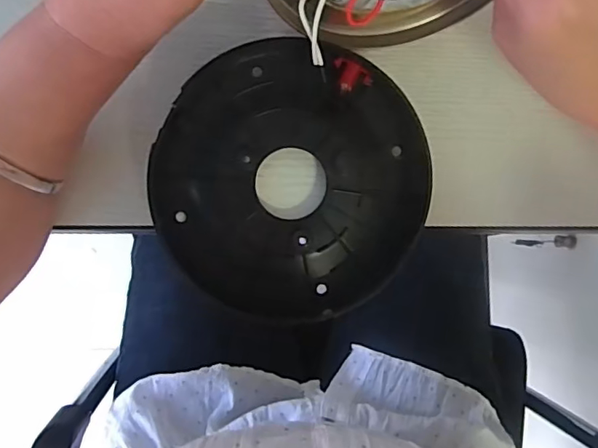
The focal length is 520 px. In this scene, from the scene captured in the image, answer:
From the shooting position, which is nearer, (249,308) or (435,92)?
(249,308)

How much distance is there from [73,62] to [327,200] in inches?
5.62

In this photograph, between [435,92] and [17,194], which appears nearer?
[17,194]

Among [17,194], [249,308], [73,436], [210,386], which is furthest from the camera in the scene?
[210,386]

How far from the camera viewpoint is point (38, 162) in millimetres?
230

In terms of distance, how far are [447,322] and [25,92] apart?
43.9 cm

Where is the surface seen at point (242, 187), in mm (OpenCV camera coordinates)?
(-30, -20, 279)

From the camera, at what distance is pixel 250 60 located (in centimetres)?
27.6

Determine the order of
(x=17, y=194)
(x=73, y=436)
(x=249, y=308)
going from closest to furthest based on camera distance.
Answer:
(x=17, y=194) < (x=249, y=308) < (x=73, y=436)

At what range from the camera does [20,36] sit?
212mm

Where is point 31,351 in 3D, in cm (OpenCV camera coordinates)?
(-29.2, 13.9, 57.1)

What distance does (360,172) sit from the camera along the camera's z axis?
290 mm

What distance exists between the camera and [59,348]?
24.23 inches

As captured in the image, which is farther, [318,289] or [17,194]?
[318,289]

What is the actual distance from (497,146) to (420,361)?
27.9cm

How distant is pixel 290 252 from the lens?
288mm

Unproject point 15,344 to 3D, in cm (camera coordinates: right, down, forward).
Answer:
(-30.3, 12.9, 56.0)

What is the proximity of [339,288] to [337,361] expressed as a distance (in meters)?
0.26

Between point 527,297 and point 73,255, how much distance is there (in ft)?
2.47

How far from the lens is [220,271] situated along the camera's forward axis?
0.28 metres

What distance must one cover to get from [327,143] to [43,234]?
154 millimetres

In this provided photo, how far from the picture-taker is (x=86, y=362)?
62.6cm

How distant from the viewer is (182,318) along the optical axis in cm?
50.0
